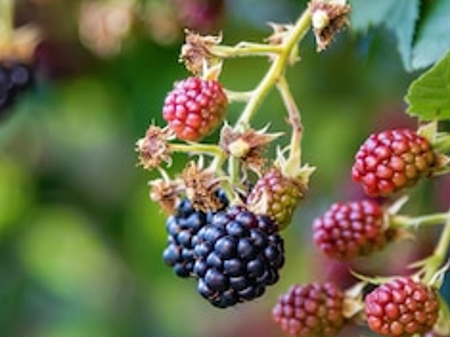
> please estimate depth for the ripe black blackberry at (238, 255)
[A] 398 mm [B] 651 mm [C] 244 mm
A
> What is the distance between the camera and the spot at pixel (188, 194)?
[A] 1870 mm [B] 3985 mm [C] 412 mm [D] 878 mm
C
> Judge whether the spot at pixel (320, 318) lies more than 310 mm away from the camera.
[A] Yes [B] No
A
> What is the distance between the camera and the spot at pixel (372, 0)?
[A] 295 mm [B] 128 mm [C] 448 mm [D] 194 mm
C
> Need depth of the spot at pixel (326, 14) from the camera.
[A] 404 mm [B] 847 mm
A
> How far is the spot at pixel (320, 318) away from the ripe black blackberry at (238, 255)?
[A] 59 mm [B] 14 mm [C] 29 mm [D] 7 mm
C
